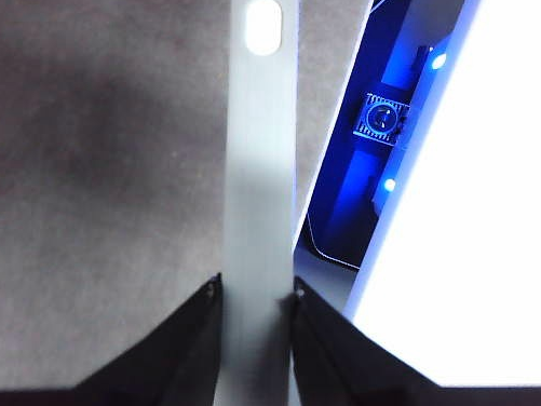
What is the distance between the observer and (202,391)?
107mm

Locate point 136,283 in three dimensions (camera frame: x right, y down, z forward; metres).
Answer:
(-0.067, 0.040, 0.244)

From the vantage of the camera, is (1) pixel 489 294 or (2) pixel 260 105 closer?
(2) pixel 260 105

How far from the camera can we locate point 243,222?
4.57 inches

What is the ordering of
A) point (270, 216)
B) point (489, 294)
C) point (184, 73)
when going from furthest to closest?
point (489, 294) → point (184, 73) → point (270, 216)

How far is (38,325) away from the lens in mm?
247

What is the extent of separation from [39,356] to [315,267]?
2.418 feet

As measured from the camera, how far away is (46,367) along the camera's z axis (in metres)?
0.250

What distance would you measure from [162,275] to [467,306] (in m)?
0.153

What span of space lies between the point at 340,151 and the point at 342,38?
672mm

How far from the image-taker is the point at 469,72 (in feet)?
0.756

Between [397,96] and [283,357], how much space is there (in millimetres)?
824

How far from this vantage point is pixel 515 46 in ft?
0.750

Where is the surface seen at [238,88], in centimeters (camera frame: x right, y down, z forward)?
(-0.8, -2.8, 11.7)

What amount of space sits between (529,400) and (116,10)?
8.83 inches

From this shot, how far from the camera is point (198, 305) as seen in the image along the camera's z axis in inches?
4.40

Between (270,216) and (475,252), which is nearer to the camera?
(270,216)

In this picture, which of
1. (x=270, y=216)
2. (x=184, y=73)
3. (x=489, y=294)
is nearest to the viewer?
(x=270, y=216)

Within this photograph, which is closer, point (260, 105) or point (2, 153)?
point (260, 105)

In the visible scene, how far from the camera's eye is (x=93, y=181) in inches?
9.28

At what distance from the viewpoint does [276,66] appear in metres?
0.117

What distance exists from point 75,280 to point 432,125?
190 millimetres

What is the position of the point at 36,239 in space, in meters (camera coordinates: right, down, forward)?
(-0.116, 0.018, 0.240)
